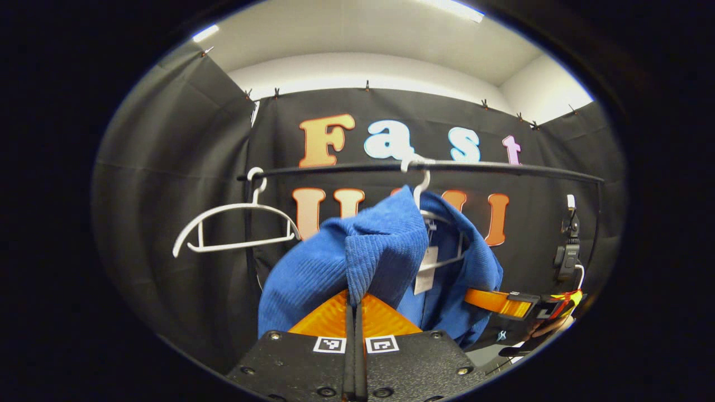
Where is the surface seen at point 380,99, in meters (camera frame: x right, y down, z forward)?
(0.128, -0.618, 0.777)

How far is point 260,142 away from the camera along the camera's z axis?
2.508 ft

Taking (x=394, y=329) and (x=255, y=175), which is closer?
(x=394, y=329)

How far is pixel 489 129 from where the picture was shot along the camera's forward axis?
717 millimetres

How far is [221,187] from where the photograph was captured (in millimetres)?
595

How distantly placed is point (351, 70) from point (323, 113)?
0.453 meters

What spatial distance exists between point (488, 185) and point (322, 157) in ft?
2.674

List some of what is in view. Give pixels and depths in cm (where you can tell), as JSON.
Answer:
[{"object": "blue corduroy shirt", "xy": [385, 245], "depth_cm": 12.9}, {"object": "empty white hanger", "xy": [234, 226]}, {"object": "paper tag", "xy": [425, 271], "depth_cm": 25.5}, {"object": "black rail", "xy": [503, 165], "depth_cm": 19.9}]

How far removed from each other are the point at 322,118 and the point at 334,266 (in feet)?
2.763

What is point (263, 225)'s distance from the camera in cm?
75.9

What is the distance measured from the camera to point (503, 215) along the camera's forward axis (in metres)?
0.696

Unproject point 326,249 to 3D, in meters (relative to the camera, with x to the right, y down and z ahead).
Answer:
(-0.026, 0.047, 0.152)

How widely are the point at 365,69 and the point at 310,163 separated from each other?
0.798 metres

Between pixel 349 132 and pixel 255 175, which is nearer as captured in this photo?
pixel 255 175

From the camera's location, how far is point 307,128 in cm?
76.1

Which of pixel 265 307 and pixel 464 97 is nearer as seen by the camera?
pixel 265 307

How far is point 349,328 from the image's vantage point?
7.7 cm

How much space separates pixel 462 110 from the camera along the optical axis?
74.7cm
